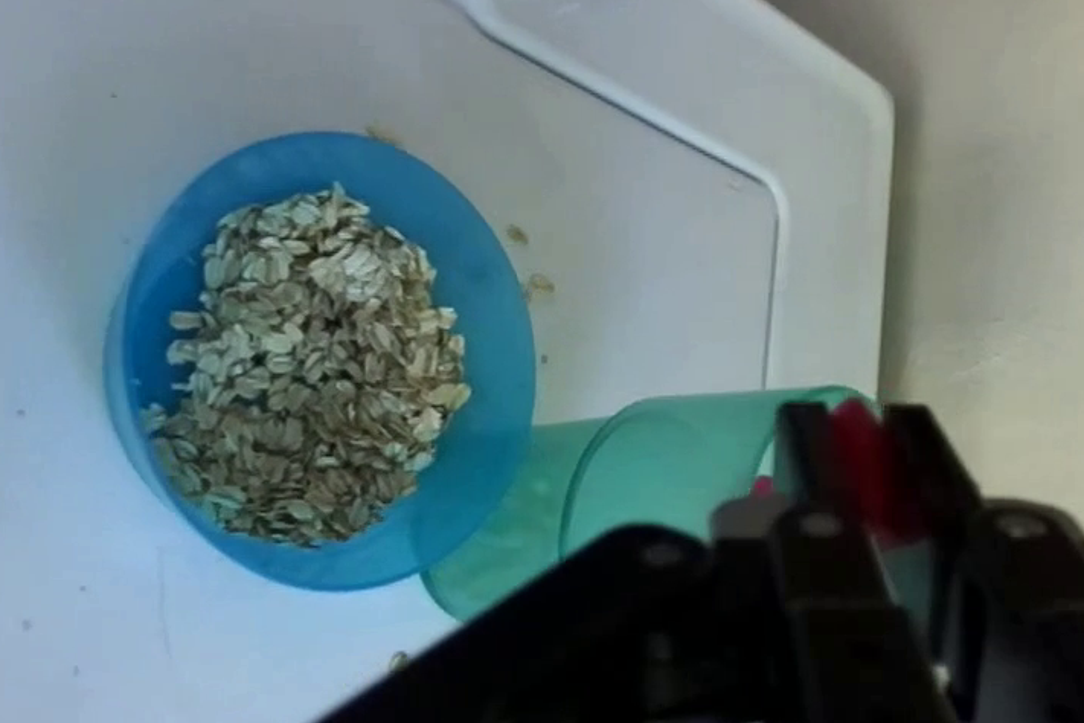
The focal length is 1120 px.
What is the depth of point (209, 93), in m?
0.318
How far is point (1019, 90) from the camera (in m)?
0.612
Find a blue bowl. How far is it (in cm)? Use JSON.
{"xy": [290, 165], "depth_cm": 29.8}
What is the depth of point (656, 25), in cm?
45.8
